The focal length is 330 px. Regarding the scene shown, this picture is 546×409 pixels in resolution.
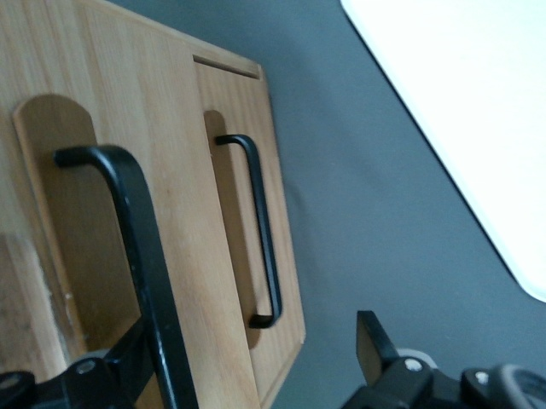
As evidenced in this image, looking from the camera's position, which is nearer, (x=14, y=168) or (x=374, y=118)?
(x=14, y=168)

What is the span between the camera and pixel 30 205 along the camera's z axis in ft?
0.412

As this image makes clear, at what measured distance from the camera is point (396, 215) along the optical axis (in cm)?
35.3

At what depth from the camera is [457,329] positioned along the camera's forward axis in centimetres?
35.4

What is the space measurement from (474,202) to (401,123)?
0.105 meters

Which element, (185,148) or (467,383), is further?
(185,148)

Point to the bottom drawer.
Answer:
(242, 170)

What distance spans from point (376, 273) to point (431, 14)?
0.266m

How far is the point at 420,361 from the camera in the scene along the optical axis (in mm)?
95

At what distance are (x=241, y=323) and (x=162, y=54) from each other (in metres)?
0.207

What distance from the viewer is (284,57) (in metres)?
0.361

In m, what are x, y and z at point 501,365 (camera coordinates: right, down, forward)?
(0.237, 0.171, 0.345)

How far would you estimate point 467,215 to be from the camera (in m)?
0.325

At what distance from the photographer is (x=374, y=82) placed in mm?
331

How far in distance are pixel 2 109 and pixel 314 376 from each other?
44.5cm

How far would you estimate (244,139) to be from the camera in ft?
0.861

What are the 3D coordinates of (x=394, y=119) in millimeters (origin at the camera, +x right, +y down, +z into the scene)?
(119, -86, 332)

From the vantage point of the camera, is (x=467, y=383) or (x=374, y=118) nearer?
(x=467, y=383)
